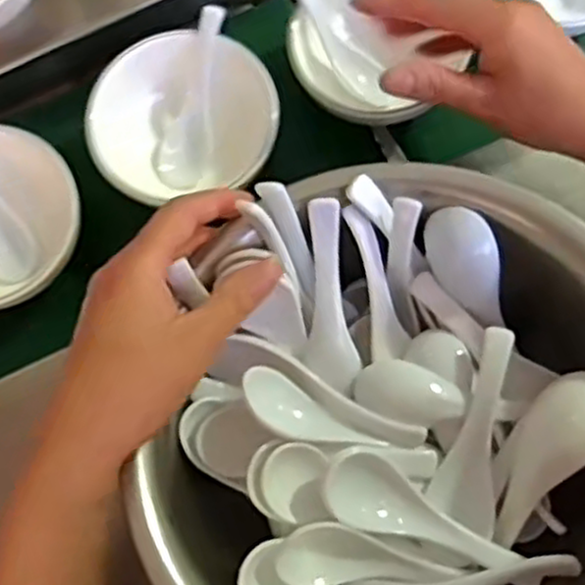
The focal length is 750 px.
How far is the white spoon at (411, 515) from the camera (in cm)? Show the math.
Opposite edges: (324, 481), (579, 565)
True span across the line of sight ≈ 12.8 cm
Apparent span = sqrt((579 - 324)^2 + (565 - 481)^2) = 268 px
Depth = focal length * true span / apparent span = 750 * 12.8 / 268 = 35.8 cm
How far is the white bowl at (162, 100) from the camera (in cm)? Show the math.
Opposite edges: (84, 117), (280, 117)
True span across the line of sight ≈ 12.8 cm
Apparent span = 280 - 84 = 196 px
Depth = focal length * true span / apparent span = 750 * 12.8 / 196 = 49.0 cm
